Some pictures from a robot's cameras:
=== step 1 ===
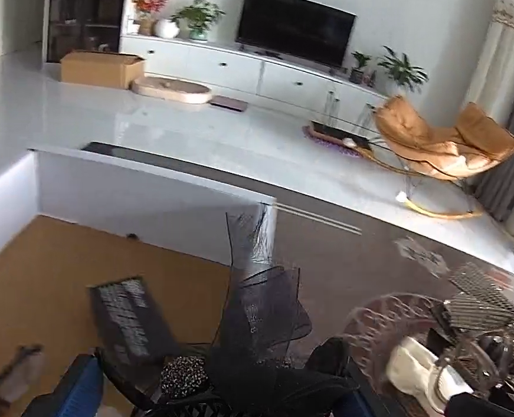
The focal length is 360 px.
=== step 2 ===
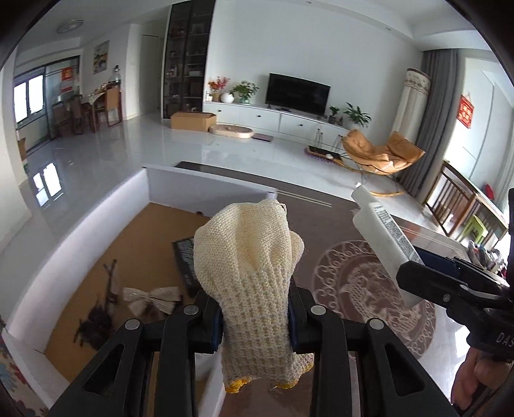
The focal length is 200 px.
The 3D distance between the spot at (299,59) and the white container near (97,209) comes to 2.94 m.
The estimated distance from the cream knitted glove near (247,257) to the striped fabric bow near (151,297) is 0.22 m.
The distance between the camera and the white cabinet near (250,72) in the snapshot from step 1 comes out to 2.69 m.
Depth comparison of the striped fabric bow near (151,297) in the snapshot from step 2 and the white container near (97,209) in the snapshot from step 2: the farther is the white container.
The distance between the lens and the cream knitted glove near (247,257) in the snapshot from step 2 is 0.10 m.
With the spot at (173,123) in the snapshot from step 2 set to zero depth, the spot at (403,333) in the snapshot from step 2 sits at -2.25 m.
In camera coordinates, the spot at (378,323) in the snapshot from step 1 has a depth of 0.43 m.
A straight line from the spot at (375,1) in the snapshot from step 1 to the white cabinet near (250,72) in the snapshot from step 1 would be 1.18 m long.
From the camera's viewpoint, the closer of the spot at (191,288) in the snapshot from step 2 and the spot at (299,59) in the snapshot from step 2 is the spot at (191,288) in the snapshot from step 2.
